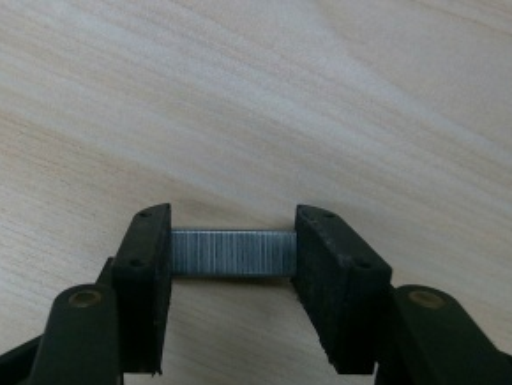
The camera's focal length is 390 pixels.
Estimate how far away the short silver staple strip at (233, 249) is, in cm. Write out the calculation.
True size ≈ 1.1 cm
Edge pixels: (233, 230), (233, 276)
Size in pixels = 276 − 230 = 46 px
Depth = focal length × true size / size in pixels = 390 × 1.1 / 46 = 9.3 cm
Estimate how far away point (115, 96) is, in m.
0.11
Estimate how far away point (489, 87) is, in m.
0.11
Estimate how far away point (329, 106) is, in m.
0.11
